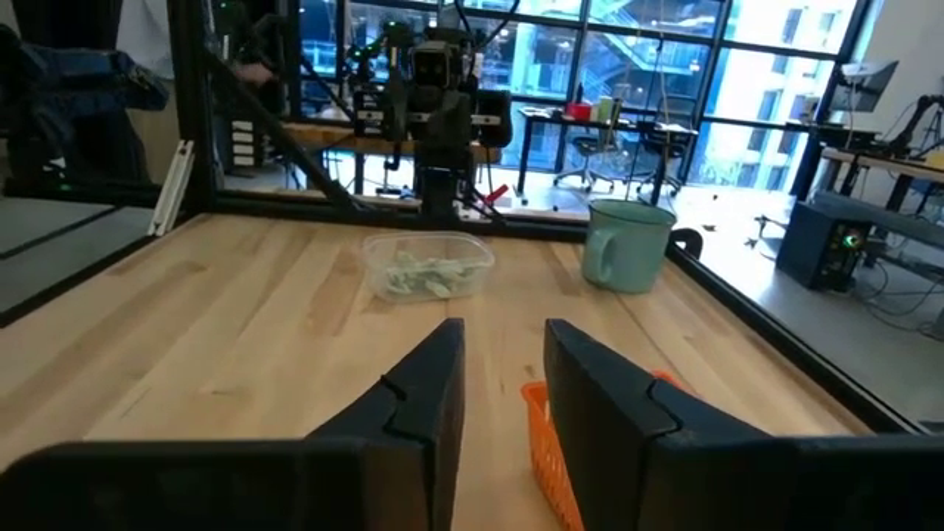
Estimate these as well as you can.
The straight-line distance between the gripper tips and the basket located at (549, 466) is 0.199 m.
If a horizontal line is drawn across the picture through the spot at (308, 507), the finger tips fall above it.
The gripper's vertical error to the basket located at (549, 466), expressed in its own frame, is 0.152 m down.
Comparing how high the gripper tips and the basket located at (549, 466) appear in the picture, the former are higher.
